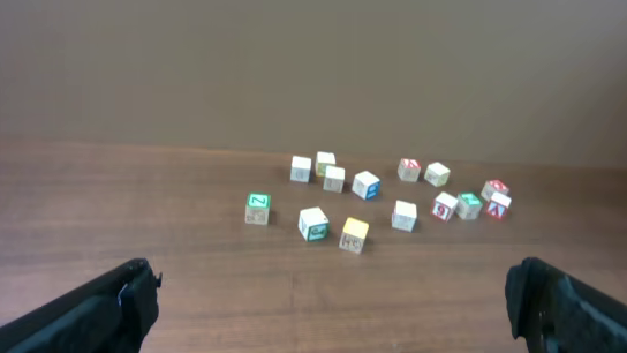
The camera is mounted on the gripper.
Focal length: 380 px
Operator: Along the approach vector, what's the offset from the TCP to the plain cube at (311, 220) (centimeters)? Round it. Spell it out.
Robot: thirty-three centimetres
Operator: how far from the yellow-faced cube at (355, 226) are the gripper tips right now
Use centimeters. Round it. Spell it out.
Robot: forty-one centimetres
Operator: Which way is the plain cube at (311, 220) from the fingertips, left or right, and how far (centimeters)? Round it. Spell it out.
Robot: three centimetres left
